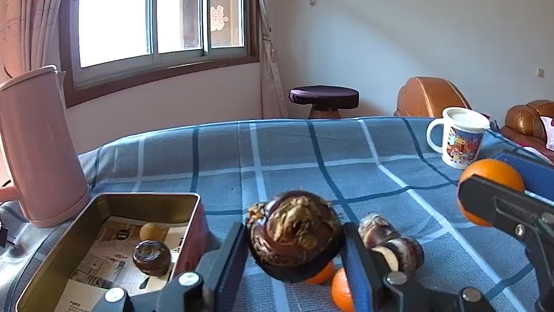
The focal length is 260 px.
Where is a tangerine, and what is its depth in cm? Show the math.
Pixel: (327, 276)
Endpoints: (311, 284), (334, 267)
Apparent size = √((334 − 311)² + (284 − 267)²) = 29 px
True size ≈ 2.4 cm
Distance from the camera = focal length × true size ÷ apparent size = 260 × 2.4 ÷ 29 = 21.5 cm
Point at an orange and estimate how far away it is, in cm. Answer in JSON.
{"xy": [341, 295], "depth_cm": 17.7}
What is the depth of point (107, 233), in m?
0.252
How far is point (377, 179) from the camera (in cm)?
39.2
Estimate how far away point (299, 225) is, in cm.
9.9
